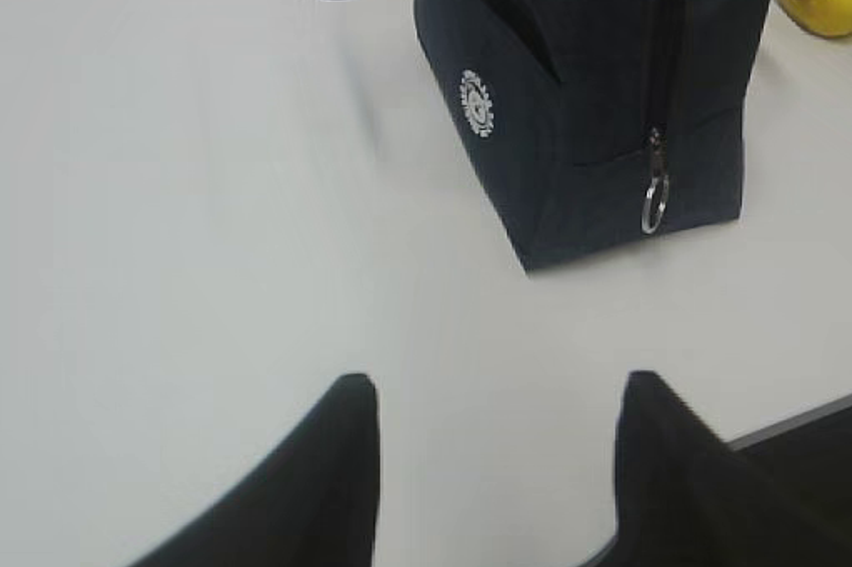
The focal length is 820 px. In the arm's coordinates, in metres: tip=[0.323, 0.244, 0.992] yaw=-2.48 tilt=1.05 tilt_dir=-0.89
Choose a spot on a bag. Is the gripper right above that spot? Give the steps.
Bag: at (606, 25)
Going straight down, the gripper lands: below the image
Offset right in the image: about 0.040 m
Offset up in the image: about 0.202 m
Image right, in the arm's axes = (cos(yaw), sin(yaw)) = (cos(-2.48), sin(-2.48)) = (-0.789, -0.614)
Image up, in the arm's axes = (-sin(yaw), cos(yaw)) = (0.614, -0.789)
Move = offset right * image right + offset up * image up = 0.040 * (-0.789, -0.614) + 0.202 * (0.614, -0.789) = (0.092, -0.184) m
Target = tip + move = (0.323, 0.244) + (0.092, -0.184) = (0.415, 0.060) m
Distance to move = sqrt(0.092^2 + (-0.184)^2) = 0.206 m
Lined up (within 0.02 m)? 0.206 >= 0.02, so no
